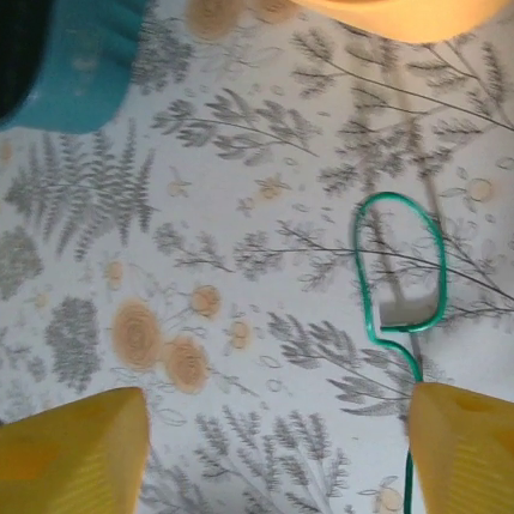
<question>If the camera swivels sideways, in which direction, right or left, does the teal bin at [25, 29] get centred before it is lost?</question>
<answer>left</answer>
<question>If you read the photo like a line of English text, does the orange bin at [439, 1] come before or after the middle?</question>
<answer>after</answer>
